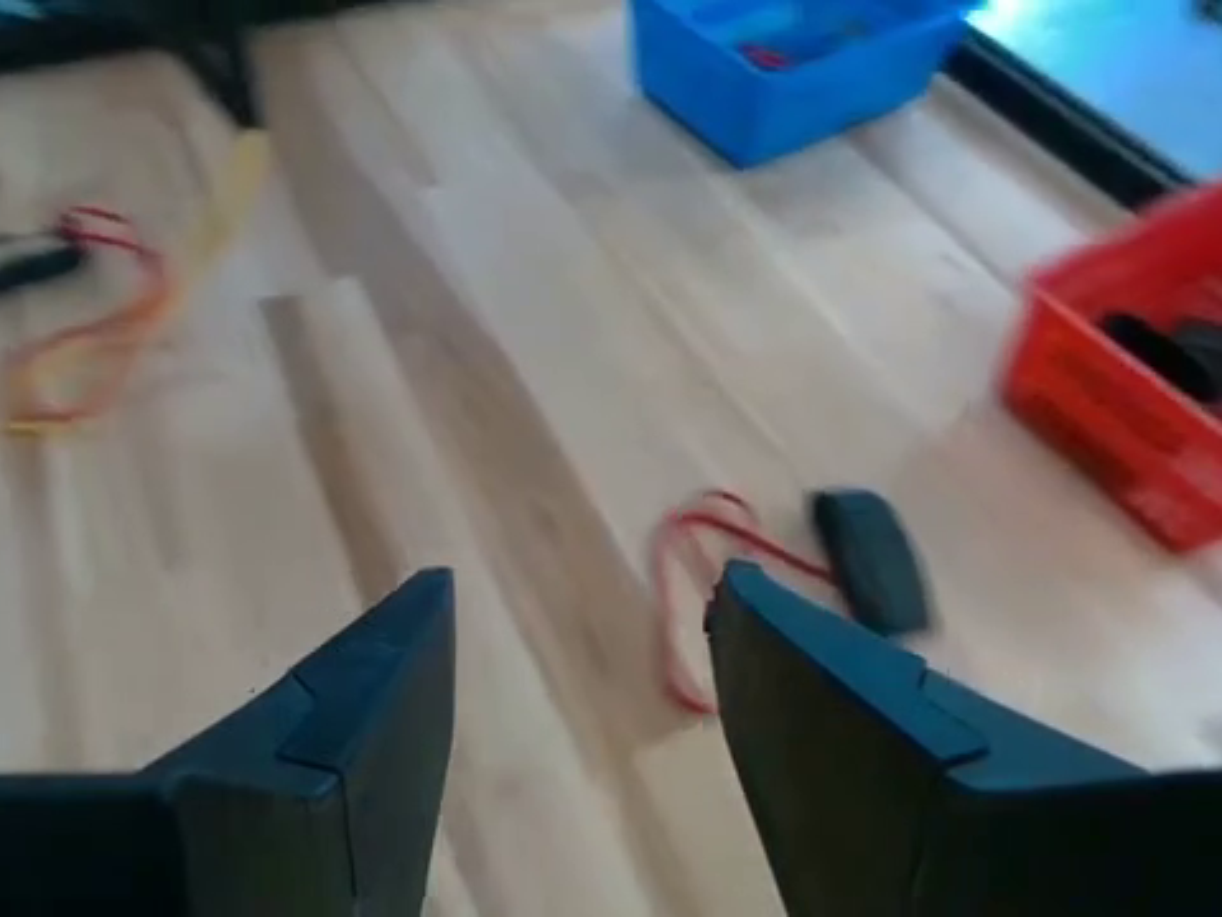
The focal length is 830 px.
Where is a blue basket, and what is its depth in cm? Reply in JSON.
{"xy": [864, 49], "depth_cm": 37.7}
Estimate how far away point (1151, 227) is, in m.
0.309
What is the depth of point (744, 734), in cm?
9.1
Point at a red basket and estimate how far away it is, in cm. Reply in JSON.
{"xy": [1202, 469], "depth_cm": 26.2}
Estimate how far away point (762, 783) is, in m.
0.087
